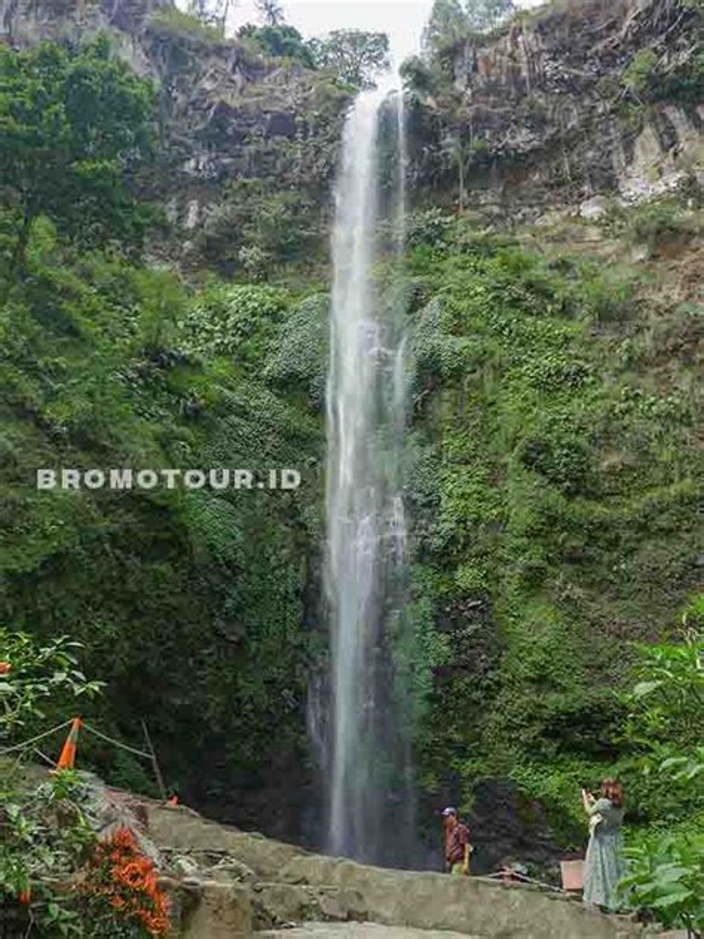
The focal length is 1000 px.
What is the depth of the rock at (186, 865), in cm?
625.0
